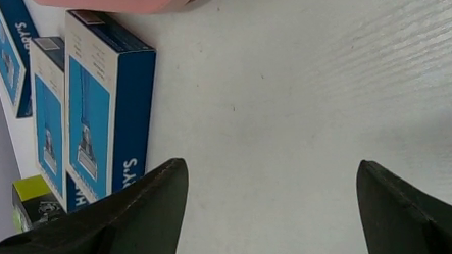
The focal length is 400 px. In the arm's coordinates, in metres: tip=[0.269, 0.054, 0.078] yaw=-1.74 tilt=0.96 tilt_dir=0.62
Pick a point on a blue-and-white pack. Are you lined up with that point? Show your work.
Blue-and-white pack: at (109, 64)
Going straight down, the gripper lands at: (375, 120)
Error right in the image: about -0.226 m
Error up in the image: about 0.009 m
Image right, in the arm's axes = (cos(yaw), sin(yaw)) = (cos(-1.74), sin(-1.74)) = (-0.168, -0.986)
Image up, in the arm's axes = (-sin(yaw), cos(yaw)) = (0.986, -0.168)
Move = error right * image right + error up * image up = -0.226 * (-0.168, -0.986) + 0.009 * (0.986, -0.168) = (0.047, 0.221) m
Goal = tip + move = (0.269, 0.054) + (0.047, 0.221) = (0.316, 0.275) m
Length of the move = sqrt(0.047^2 + 0.221^2) = 0.226 m
Lined up (within 0.02 m)? 0.226 >= 0.02, so no
